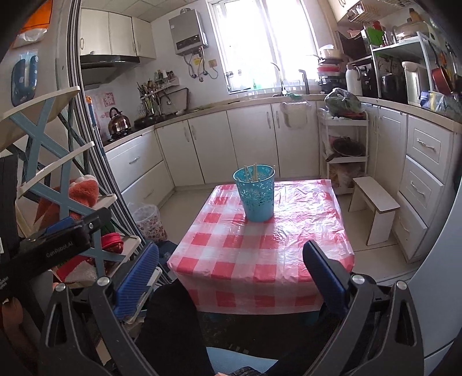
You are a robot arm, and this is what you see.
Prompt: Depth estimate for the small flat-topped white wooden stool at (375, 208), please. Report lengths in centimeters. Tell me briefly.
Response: The small flat-topped white wooden stool at (375, 208) lies at roughly 71.1cm from the camera.

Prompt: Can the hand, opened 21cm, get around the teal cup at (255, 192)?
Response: yes

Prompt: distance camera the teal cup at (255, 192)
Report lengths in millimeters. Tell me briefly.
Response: The distance between the lens and the teal cup at (255, 192) is 527mm.

